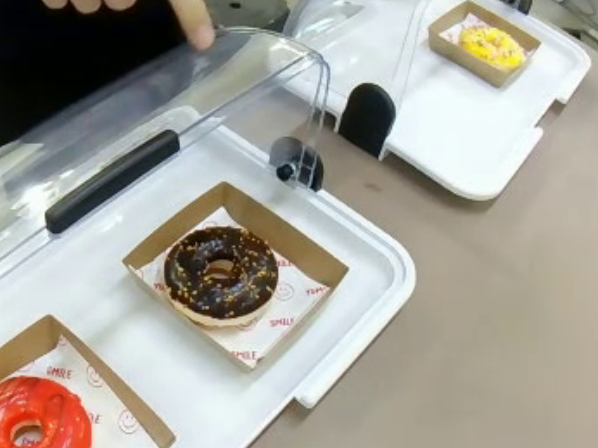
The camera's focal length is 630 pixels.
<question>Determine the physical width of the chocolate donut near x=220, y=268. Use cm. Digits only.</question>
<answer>9.0</answer>
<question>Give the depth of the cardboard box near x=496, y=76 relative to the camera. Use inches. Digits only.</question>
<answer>28.1</answer>
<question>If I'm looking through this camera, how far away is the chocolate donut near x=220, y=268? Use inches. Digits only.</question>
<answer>19.9</answer>
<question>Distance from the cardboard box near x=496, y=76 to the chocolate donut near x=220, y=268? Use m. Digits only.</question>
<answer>0.483</answer>
